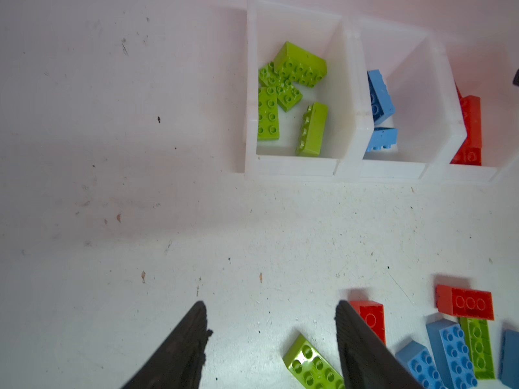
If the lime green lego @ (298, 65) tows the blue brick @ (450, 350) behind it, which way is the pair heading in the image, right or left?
left

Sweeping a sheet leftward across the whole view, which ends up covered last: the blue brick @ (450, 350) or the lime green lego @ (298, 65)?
the lime green lego

